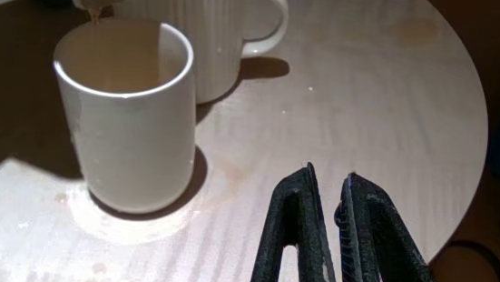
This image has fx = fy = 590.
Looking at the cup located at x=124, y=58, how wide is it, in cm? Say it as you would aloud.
Seven centimetres
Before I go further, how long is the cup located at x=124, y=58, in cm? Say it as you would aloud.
Eleven centimetres
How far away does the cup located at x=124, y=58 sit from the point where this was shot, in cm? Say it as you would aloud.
Thirty-four centimetres
